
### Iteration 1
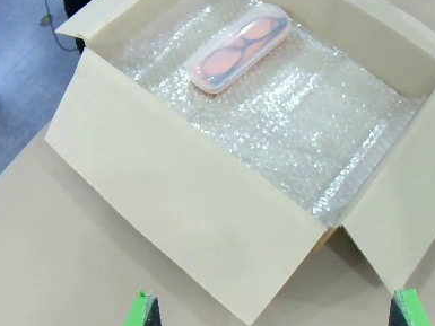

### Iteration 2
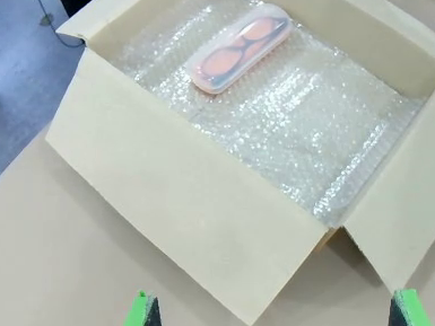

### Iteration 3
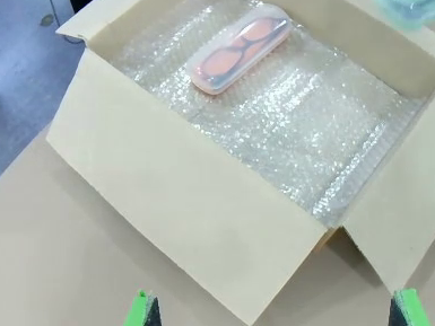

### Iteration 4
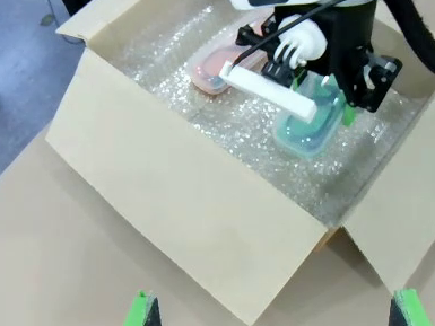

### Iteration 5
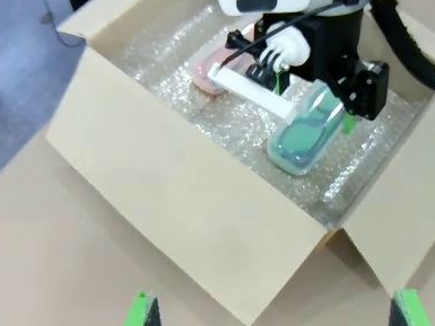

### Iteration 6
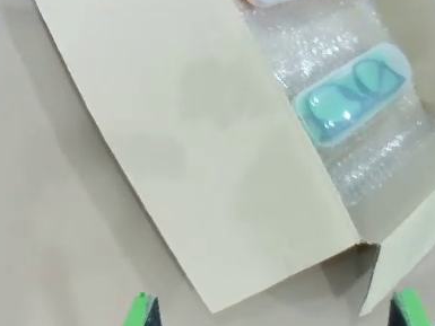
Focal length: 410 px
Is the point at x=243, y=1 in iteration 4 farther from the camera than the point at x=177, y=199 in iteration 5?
No
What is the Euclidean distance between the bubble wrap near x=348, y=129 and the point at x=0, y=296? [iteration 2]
48.3 centimeters
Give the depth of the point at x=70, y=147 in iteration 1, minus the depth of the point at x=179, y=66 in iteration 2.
-7.2 centimeters
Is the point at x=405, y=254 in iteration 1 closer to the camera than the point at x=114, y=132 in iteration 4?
Yes
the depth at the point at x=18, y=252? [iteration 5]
46.3 centimeters
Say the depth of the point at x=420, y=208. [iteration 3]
39.1 centimeters
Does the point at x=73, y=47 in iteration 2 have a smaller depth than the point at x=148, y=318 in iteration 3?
No
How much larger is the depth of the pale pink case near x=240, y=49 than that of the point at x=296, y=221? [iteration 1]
16.7 centimeters
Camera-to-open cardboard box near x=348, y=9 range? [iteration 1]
48.4 centimeters
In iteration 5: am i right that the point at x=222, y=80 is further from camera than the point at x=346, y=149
No
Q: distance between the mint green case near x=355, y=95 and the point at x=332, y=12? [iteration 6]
10.5 centimeters
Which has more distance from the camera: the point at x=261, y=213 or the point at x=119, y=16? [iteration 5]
The point at x=119, y=16
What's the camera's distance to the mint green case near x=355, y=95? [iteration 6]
39.4 centimeters
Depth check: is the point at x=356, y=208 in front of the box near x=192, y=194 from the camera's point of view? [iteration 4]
Yes
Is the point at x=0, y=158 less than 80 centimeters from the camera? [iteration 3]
No
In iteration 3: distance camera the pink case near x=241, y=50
52.7 centimeters
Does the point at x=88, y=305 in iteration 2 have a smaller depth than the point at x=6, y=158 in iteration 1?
Yes
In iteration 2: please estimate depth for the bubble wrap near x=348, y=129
49.1 centimeters
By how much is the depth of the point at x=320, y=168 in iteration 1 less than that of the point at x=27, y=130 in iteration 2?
110.3 centimeters
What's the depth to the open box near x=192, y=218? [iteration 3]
40.8 centimeters
